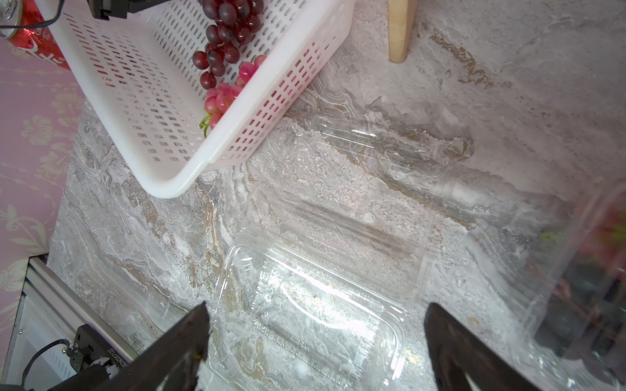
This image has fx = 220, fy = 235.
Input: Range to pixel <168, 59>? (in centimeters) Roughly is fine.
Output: 32 centimeters.
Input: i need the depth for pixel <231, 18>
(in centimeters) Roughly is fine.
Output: 25 centimeters.
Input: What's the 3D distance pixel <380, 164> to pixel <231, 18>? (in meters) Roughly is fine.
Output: 0.23 meters.
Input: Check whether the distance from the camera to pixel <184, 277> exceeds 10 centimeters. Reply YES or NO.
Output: YES.
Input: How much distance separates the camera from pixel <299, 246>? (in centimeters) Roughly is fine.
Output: 25 centimeters.
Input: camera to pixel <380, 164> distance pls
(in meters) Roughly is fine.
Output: 0.22 meters.
